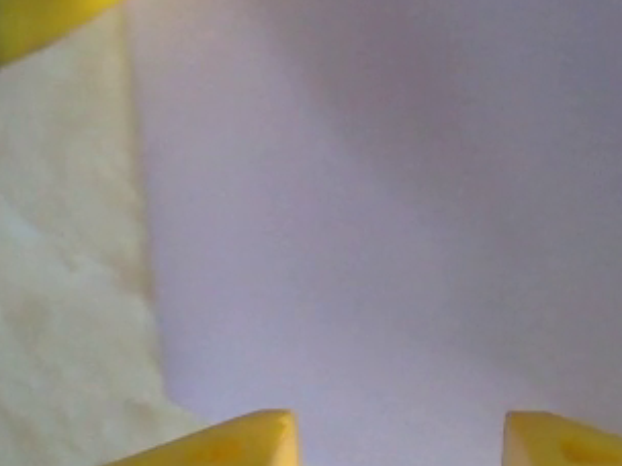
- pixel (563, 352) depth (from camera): 9.8 centimeters
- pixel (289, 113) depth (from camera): 11.7 centimeters
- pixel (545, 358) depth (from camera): 10.0 centimeters
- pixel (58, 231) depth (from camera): 17.0 centimeters
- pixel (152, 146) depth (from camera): 14.1 centimeters
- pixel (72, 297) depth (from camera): 17.4 centimeters
